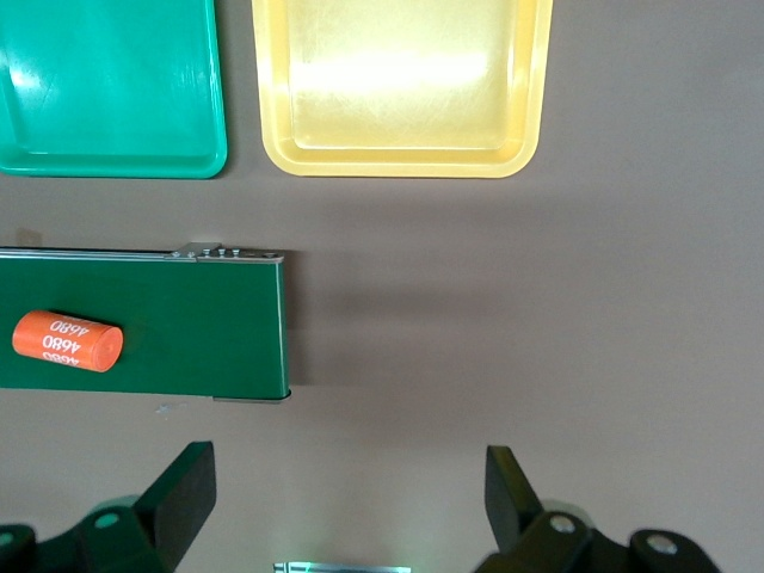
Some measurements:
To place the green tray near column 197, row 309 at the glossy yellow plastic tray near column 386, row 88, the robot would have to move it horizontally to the right in the image.
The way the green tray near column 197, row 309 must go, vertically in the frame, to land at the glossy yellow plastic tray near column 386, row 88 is up.
